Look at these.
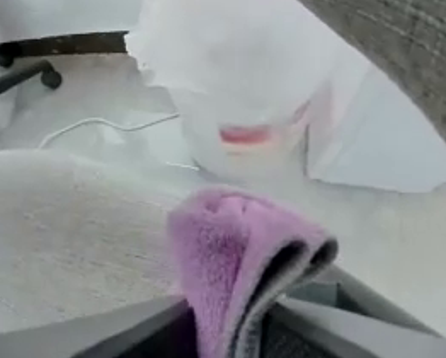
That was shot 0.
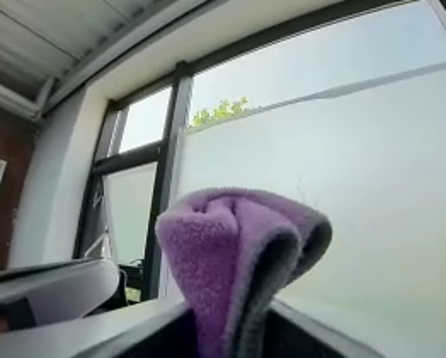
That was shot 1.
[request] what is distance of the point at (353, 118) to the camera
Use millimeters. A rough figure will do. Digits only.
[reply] 1030
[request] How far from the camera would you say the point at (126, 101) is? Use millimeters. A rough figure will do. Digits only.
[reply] 2234
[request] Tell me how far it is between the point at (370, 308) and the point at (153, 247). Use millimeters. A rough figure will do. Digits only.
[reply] 1080
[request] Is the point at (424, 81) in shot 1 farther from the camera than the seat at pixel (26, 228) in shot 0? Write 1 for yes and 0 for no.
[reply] 1
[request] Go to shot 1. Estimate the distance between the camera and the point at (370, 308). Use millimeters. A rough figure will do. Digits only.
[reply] 791
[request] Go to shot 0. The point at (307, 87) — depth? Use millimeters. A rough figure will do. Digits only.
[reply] 345
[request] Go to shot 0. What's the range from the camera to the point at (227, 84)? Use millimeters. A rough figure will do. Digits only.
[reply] 298
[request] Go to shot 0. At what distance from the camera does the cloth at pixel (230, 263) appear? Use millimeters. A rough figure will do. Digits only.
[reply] 96
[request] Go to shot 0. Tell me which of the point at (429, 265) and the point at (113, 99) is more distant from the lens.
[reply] point at (113, 99)
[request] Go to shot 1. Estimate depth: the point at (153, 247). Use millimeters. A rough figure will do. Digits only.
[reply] 1373
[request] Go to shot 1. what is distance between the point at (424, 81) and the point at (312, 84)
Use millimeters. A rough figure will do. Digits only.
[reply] 522
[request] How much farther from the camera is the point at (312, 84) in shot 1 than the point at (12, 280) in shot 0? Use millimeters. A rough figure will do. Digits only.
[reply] 1063
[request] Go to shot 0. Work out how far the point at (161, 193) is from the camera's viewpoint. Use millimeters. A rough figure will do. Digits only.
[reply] 167
